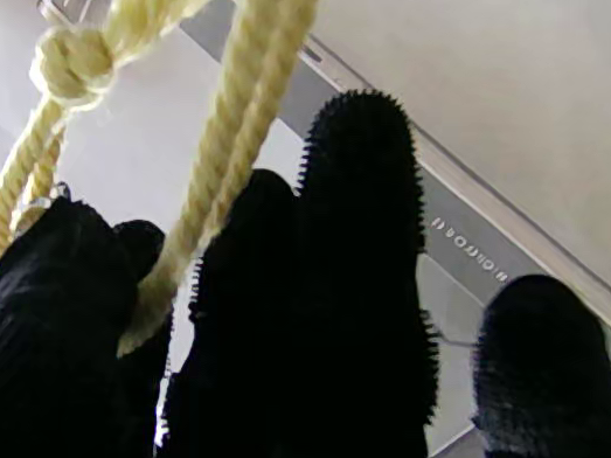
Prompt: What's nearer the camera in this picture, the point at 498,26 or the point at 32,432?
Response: The point at 32,432

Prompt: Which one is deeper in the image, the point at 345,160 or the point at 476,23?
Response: The point at 476,23

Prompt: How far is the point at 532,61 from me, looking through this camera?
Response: 362 millimetres

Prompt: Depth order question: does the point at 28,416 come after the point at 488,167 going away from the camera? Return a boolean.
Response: False

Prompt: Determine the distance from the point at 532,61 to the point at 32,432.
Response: 352 millimetres

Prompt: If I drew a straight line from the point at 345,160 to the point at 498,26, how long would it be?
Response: 316 millimetres

